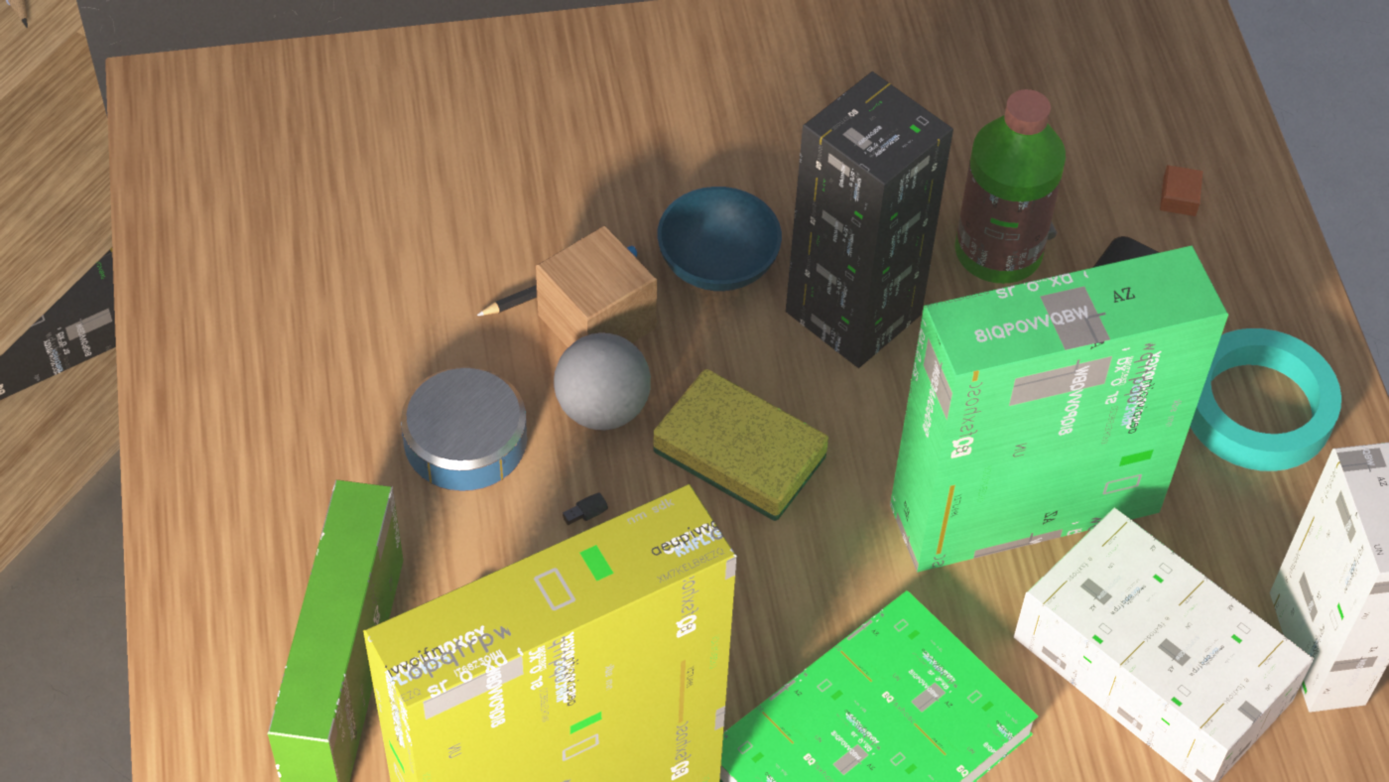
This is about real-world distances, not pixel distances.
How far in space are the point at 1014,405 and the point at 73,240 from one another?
4.179 ft

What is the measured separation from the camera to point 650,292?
5.487ft

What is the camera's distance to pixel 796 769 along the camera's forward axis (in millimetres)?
1489

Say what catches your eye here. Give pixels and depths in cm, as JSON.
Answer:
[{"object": "plug", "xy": [585, 509], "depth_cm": 161.2}, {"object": "sponge", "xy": [740, 444], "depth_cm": 162.9}]

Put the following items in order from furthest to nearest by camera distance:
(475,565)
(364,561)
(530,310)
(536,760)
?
(530,310) → (475,565) → (364,561) → (536,760)

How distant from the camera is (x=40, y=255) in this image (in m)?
2.41

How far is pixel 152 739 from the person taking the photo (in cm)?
151.9

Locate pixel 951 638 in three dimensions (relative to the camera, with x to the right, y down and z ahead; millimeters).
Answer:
(167, 160, 1545)

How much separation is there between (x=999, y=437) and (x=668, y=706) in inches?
11.45

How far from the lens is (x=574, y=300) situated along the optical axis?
5.420 ft

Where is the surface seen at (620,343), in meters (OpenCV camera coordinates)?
(-0.050, -0.032, 1.629)

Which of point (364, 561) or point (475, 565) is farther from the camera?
point (475, 565)

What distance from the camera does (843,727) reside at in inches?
59.32

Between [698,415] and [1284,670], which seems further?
[698,415]

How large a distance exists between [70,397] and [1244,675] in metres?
1.57

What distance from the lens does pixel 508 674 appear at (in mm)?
1219

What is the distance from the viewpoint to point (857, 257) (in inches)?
63.32

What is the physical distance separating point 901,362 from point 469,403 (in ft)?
1.02
